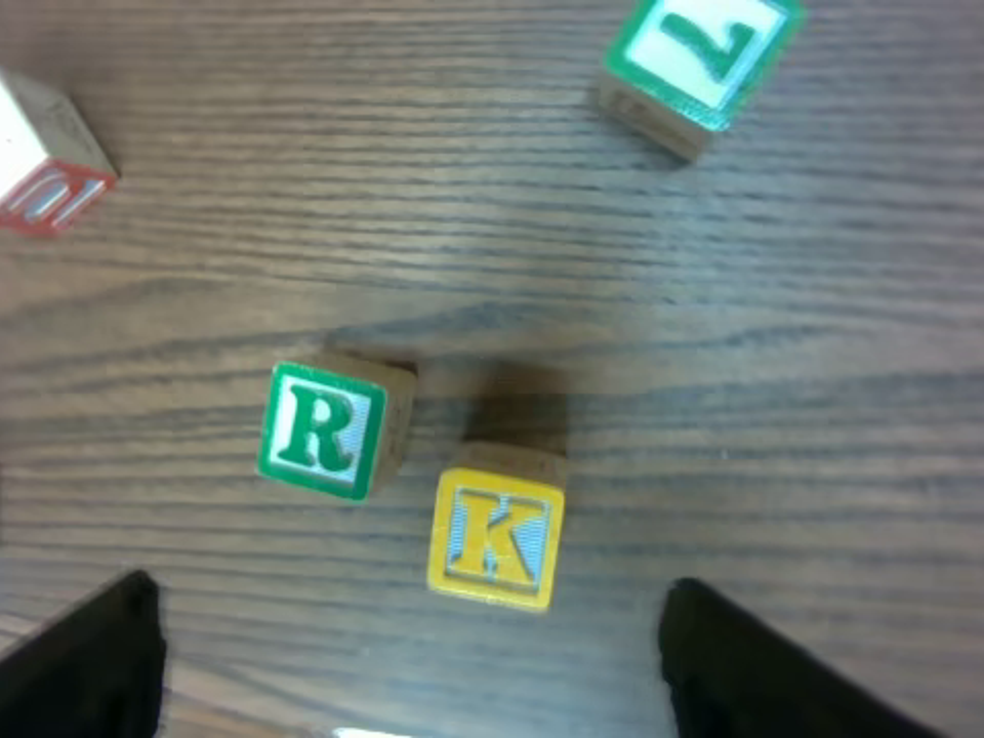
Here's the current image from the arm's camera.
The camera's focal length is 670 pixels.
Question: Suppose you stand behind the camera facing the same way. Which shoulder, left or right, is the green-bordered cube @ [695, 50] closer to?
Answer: right

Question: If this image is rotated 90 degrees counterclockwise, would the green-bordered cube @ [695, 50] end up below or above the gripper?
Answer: above

